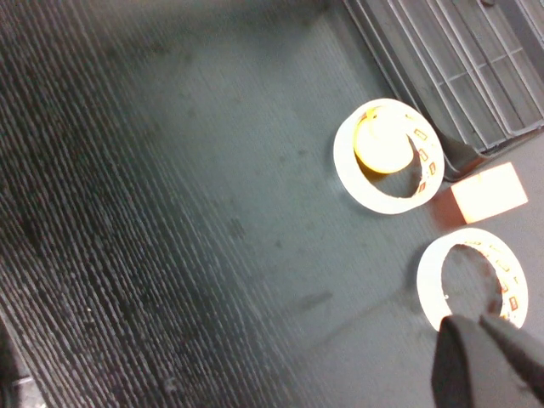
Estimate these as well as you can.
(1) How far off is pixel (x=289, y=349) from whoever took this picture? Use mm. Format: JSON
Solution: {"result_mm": 355}
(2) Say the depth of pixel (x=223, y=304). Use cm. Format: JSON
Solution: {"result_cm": 34.5}
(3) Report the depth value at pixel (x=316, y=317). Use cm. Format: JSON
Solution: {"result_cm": 36.8}
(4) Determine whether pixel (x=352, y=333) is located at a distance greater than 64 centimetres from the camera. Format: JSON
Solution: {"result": false}
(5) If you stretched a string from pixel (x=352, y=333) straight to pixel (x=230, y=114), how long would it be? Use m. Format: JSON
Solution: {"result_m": 0.184}
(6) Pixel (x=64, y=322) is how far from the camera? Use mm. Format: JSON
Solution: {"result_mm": 306}
